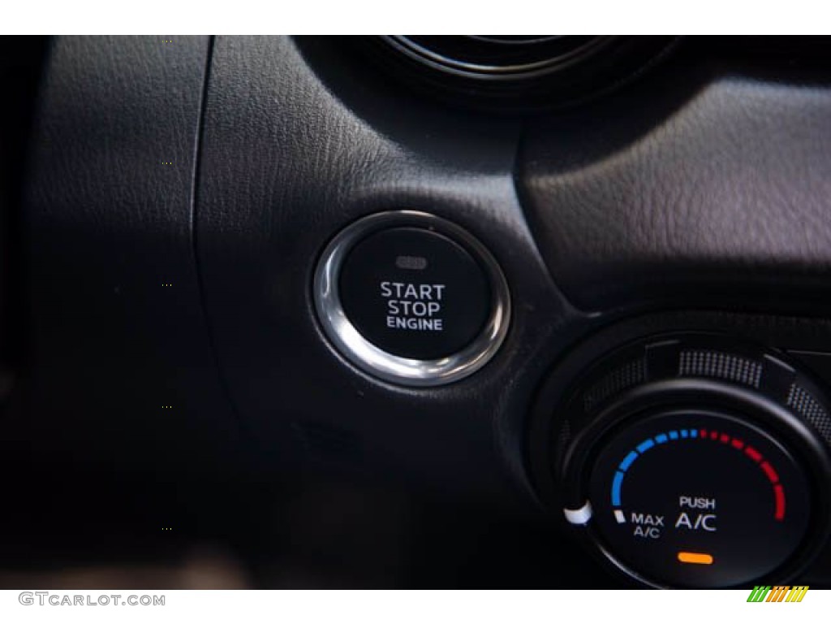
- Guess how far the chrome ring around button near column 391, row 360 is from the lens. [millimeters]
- It's about 306 mm away.
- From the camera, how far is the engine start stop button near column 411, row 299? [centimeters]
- I'd estimate 29.8 cm.
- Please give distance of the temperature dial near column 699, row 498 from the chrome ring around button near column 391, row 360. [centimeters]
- roughly 6.4 cm
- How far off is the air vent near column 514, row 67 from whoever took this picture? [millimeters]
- Depth: 290 mm.
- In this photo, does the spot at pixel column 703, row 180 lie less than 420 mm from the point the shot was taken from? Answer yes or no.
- Yes.
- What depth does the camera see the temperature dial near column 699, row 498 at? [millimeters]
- It's 289 mm away.
